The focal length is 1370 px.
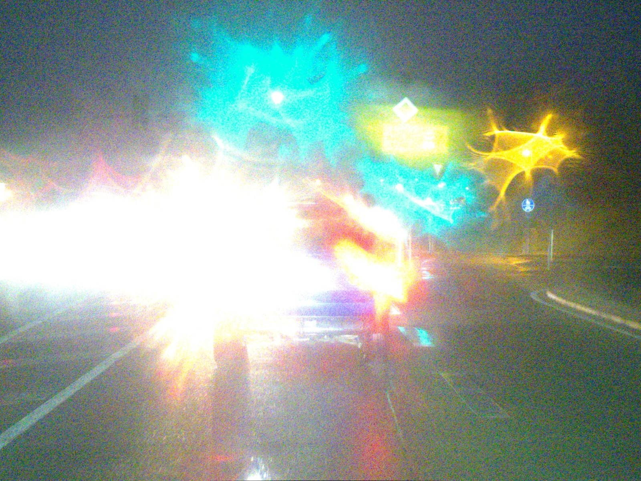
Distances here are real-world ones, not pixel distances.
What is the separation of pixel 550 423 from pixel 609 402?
1428 millimetres

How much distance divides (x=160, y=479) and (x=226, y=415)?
2.44m

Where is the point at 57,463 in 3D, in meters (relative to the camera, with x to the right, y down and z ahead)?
(-1.60, 1.35, 8.36)

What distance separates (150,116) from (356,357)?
42910 mm

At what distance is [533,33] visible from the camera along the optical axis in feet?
141

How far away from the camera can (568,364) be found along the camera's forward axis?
1474 cm

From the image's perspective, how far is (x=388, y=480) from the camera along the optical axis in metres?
8.25

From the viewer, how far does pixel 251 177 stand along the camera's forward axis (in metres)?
12.9

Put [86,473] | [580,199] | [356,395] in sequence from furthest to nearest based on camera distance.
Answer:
[580,199] → [356,395] → [86,473]

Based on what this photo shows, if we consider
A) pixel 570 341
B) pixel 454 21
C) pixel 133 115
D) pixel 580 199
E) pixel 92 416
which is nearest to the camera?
pixel 92 416

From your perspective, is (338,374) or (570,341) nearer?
(338,374)

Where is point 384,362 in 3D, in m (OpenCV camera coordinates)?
(0.60, 1.15, 12.99)

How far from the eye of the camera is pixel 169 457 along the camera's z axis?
8.66m

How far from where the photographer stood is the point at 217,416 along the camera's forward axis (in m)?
10.5

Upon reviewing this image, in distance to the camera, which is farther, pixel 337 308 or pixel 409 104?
pixel 409 104

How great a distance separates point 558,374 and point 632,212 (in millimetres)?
56390

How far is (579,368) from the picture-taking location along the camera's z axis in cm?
1427

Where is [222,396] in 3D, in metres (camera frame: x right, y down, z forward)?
(-0.91, 1.44, 12.74)

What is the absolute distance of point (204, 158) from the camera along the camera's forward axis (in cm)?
1298

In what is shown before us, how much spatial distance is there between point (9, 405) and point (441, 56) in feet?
111

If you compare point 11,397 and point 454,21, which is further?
point 454,21

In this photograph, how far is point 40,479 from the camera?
26.1 ft

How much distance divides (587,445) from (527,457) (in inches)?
28.2
